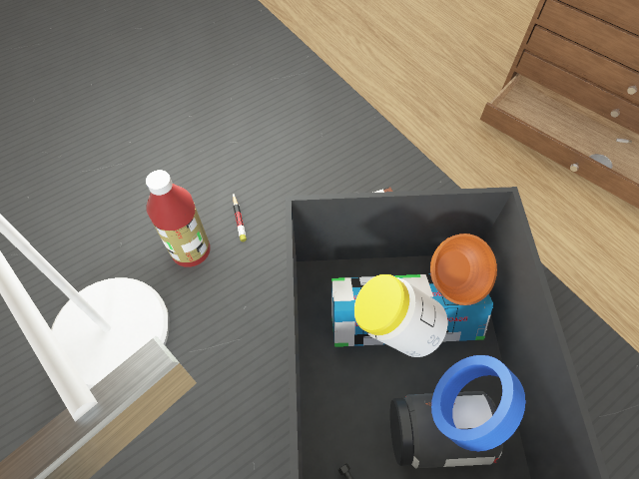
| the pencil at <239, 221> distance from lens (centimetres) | 78.9 |
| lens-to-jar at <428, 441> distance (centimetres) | 55.3 |
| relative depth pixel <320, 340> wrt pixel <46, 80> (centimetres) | -27.2 |
